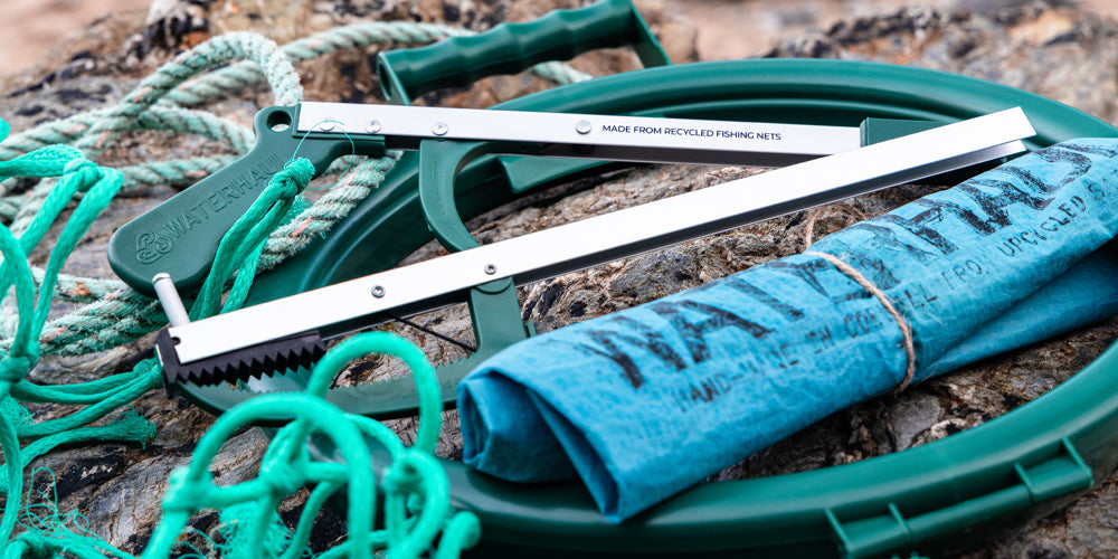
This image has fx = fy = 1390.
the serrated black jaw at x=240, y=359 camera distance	23.2 inches
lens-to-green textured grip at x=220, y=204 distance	27.2 inches
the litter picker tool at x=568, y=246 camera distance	24.9 inches
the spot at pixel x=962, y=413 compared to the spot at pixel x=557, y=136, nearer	the spot at pixel x=962, y=413
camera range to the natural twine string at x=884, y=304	22.4 inches
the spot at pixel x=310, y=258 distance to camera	27.6 inches
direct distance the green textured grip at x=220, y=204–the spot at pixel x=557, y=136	6.8 inches
